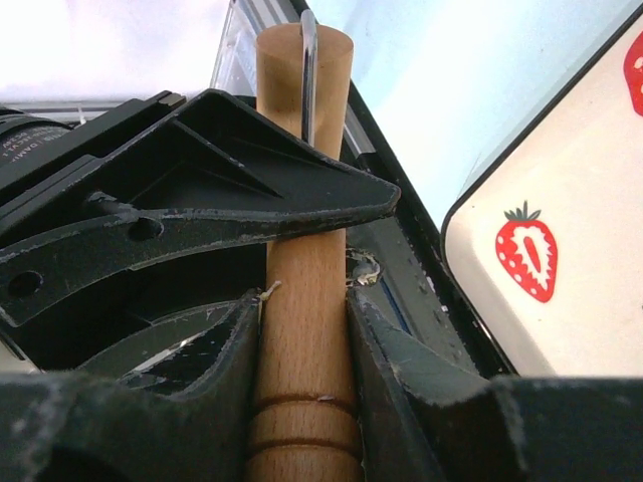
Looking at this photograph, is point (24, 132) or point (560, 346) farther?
point (560, 346)

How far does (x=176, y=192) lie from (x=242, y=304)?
4.8 cm

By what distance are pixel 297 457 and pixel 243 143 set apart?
109mm

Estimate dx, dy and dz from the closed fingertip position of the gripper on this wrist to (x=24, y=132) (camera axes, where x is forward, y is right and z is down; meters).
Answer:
(0.010, -0.107, -0.059)

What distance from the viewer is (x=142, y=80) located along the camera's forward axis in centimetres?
70.3

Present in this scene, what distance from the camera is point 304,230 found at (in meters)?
0.135

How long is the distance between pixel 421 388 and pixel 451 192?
318mm

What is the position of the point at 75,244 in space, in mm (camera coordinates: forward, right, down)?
(114, -66, 1)

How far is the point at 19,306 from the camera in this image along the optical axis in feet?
0.368

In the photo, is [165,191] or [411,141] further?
[411,141]

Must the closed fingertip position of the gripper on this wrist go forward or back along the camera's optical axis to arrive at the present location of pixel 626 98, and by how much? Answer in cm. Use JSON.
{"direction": "forward", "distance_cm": 9.3}

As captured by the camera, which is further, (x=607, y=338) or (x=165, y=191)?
(x=607, y=338)

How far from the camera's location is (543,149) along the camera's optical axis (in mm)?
284

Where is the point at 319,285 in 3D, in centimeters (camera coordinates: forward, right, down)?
(12.5, -0.1, 1.3)

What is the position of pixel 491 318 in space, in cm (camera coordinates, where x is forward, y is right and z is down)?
(34.3, 13.3, 6.1)

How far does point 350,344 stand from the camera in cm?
11.8

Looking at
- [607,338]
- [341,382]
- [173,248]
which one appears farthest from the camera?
[607,338]

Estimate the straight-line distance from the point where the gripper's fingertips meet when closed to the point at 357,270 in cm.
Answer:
3.0

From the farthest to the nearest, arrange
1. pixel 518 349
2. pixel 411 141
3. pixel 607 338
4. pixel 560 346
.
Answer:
1. pixel 411 141
2. pixel 518 349
3. pixel 560 346
4. pixel 607 338

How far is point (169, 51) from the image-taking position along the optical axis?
67.7cm

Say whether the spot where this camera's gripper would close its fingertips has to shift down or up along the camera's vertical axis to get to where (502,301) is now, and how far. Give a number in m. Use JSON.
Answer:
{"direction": "down", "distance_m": 0.028}

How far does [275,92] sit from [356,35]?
0.307 m

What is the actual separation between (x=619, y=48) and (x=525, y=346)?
201 millimetres

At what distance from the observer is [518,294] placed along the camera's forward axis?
320 millimetres

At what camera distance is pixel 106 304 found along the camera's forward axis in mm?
154

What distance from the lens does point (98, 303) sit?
0.150 meters
